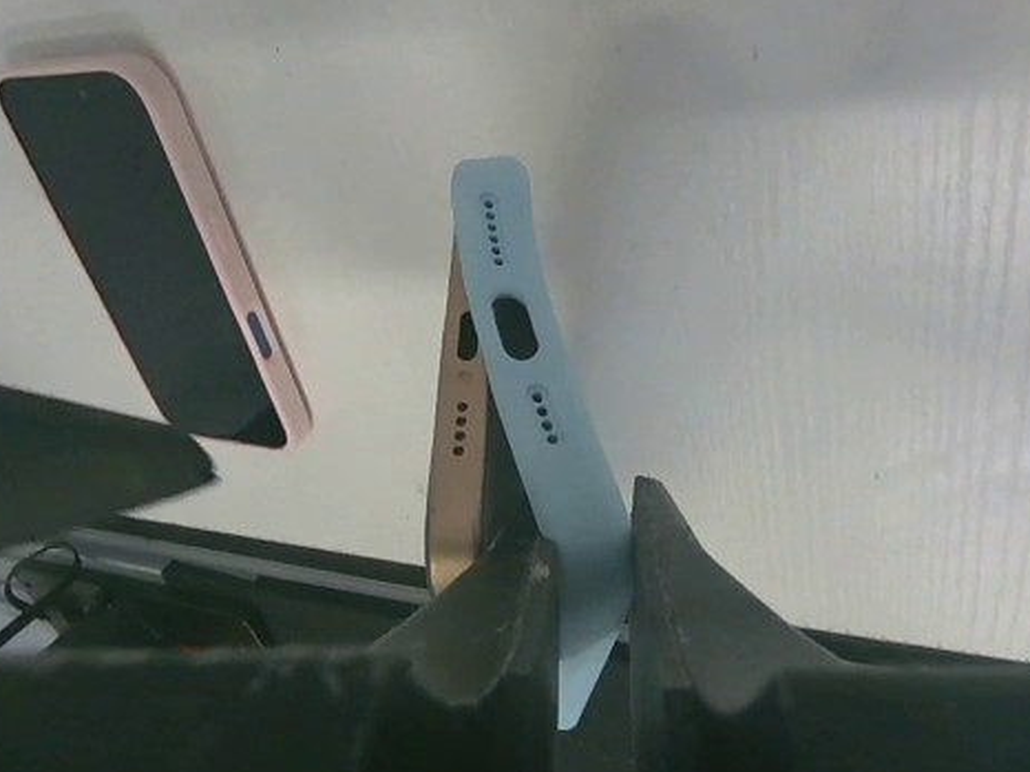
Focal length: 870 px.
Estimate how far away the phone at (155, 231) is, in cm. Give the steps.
Real size ≈ 14.6 cm
Opposite edges: (69, 59), (262, 445)
Size in the image = sqrt((262 - 69)^2 + (445 - 59)^2) = 432 px
Distance = focal length * real size / size in the image = 870 * 14.6 / 432 = 29.4 cm
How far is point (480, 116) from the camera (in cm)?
23.2
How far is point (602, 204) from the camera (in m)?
0.234
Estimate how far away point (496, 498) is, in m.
0.123
